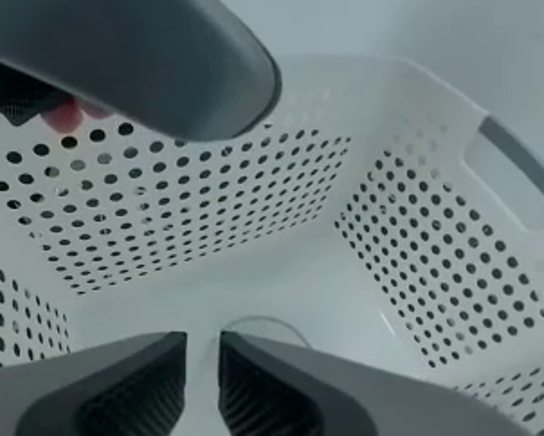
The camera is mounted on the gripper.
Q1. What is the distance between the camera and the basket located at (438,265)?
A1. about 23.1 centimetres

